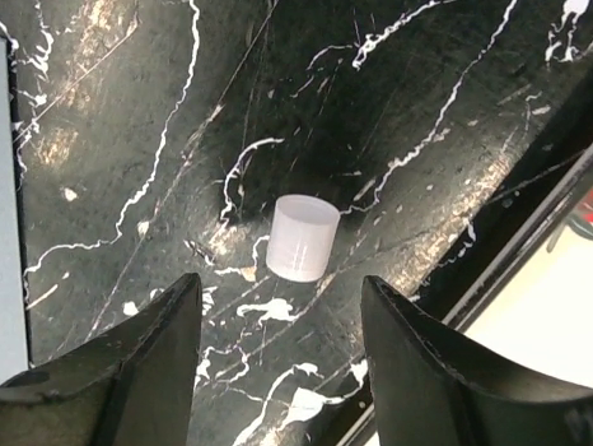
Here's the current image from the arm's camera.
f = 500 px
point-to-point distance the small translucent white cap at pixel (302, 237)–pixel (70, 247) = 8.7 cm.
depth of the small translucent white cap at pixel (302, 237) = 14.9 cm.
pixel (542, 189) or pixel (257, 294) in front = Pixel (542, 189).
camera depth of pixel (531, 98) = 14.4 cm.
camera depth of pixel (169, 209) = 16.7 cm.
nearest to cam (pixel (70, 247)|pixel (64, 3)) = Pixel (64, 3).
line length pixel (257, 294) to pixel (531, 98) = 10.9 cm.
